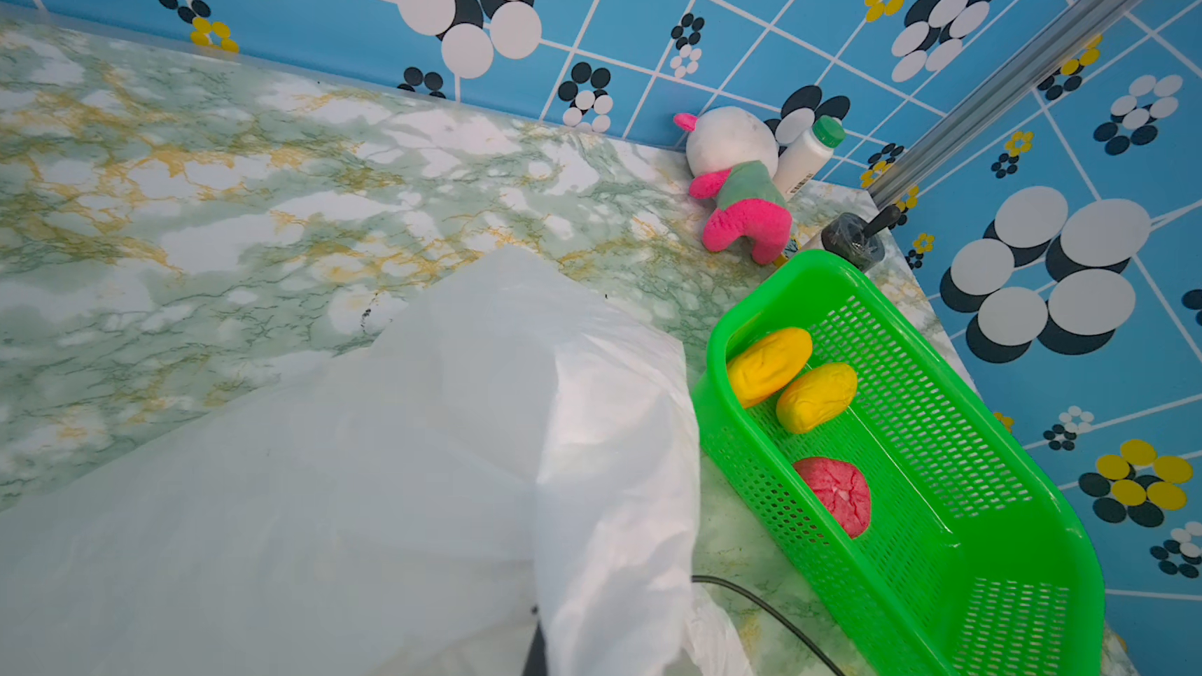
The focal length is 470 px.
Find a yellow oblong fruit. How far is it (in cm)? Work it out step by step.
Location: (815, 399)
Edge pixels: (778, 417), (857, 376)
Apparent size = √((857 - 778)² + (417 - 376)²) = 89 px
Physical size ≈ 9.1 cm
Distance from the camera = focal length × physical size / apparent size = 470 × 9.1 / 89 = 48.1 cm
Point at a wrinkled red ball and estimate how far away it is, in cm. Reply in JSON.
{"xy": [834, 478], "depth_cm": 38.9}
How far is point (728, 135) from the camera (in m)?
0.559
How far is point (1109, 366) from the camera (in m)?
0.574
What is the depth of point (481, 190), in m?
0.473
